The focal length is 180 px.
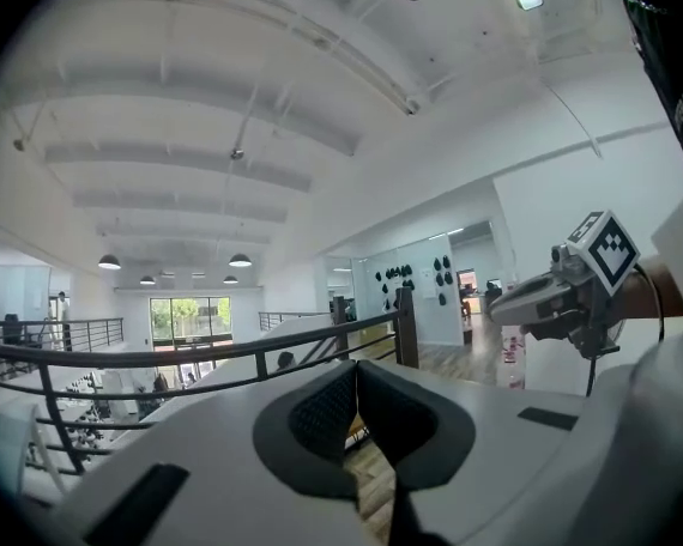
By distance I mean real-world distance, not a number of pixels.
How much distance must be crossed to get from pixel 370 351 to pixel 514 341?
2806mm

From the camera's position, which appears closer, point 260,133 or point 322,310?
point 260,133

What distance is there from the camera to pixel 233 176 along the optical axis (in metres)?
2.997

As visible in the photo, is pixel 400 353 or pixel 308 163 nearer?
pixel 400 353

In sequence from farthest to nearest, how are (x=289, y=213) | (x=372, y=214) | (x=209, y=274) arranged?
(x=209, y=274), (x=289, y=213), (x=372, y=214)

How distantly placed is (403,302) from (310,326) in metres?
1.553

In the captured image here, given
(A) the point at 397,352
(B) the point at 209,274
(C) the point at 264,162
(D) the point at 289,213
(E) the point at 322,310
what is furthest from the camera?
(B) the point at 209,274

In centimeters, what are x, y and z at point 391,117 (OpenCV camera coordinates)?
(67.5, -221.1, 204.1)

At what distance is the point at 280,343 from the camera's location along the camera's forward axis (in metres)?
1.084

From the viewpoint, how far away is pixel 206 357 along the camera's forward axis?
810 millimetres

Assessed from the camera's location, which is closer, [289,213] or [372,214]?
[372,214]

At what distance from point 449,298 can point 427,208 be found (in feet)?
7.016

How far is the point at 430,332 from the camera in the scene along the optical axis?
3547 millimetres

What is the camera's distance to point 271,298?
584.6 cm

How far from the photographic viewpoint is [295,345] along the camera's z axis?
3.779 feet

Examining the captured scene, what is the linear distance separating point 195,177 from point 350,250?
12.634ft

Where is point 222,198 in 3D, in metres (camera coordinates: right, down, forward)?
(-2.751, -1.710, 3.606)

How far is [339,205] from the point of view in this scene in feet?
9.787

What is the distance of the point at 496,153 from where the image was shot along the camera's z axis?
1131mm

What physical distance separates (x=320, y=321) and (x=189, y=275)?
4.781 meters

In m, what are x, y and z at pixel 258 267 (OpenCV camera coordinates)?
(-2.965, -0.191, 6.170)

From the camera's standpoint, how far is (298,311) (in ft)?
14.891

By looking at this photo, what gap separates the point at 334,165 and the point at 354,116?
42.48 inches
